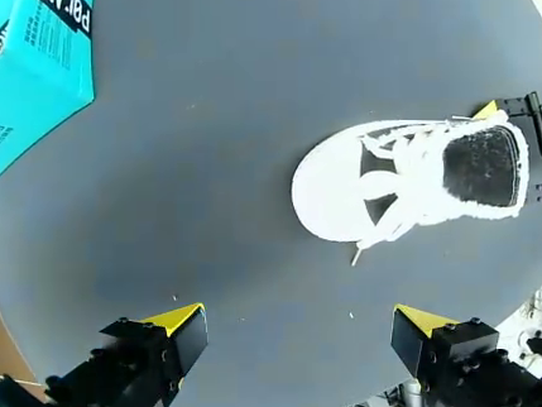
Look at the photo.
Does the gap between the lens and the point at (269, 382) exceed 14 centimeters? Yes
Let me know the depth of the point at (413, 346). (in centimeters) 7.3 centimeters
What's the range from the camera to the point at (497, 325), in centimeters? 26.2 centimeters
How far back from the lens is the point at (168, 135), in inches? 9.3 inches
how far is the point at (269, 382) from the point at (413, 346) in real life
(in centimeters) 24.2 centimeters
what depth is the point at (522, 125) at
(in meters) 0.204 meters
